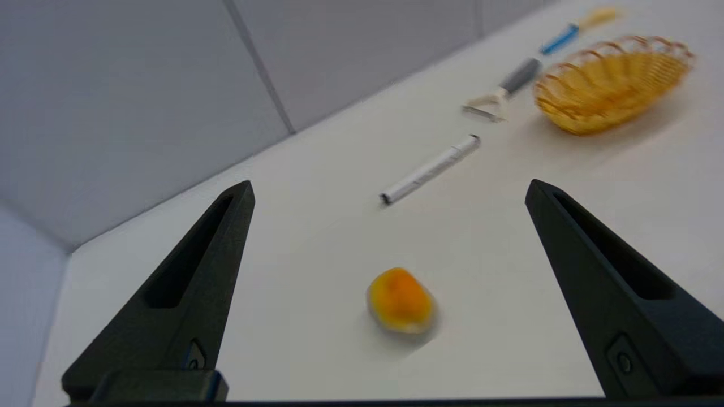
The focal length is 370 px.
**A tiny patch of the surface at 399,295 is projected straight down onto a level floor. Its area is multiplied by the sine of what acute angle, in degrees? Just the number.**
79

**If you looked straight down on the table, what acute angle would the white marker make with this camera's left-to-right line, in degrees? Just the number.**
31

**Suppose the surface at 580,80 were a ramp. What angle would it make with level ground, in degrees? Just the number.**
48

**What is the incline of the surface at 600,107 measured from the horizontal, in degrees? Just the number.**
5

